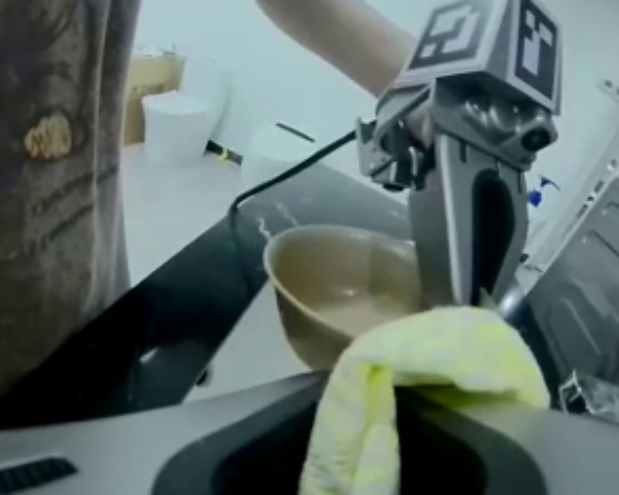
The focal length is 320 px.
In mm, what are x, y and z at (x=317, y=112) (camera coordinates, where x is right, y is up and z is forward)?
(45, 967, 2139)

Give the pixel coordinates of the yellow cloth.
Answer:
(364, 441)

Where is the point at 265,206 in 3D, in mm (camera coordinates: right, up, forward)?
(-69, 63, 488)

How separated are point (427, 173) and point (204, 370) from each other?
0.22m

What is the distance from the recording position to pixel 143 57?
1.99 m

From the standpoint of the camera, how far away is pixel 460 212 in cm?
14.9

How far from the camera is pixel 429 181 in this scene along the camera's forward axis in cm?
16.3

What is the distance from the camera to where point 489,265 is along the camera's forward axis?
169 mm

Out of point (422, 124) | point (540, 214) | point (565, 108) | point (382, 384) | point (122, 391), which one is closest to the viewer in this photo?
point (382, 384)

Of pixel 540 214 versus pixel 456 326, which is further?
pixel 540 214

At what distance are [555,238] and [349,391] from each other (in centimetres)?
268.0

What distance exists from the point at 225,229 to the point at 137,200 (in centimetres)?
196.0

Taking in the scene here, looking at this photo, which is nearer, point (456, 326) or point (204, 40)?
point (456, 326)

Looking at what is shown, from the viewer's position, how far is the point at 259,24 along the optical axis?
1.95m

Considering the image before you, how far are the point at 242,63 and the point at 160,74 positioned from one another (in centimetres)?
67.1

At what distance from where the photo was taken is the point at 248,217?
0.45 metres

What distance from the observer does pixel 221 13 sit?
197.8 cm

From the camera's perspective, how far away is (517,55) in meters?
0.12
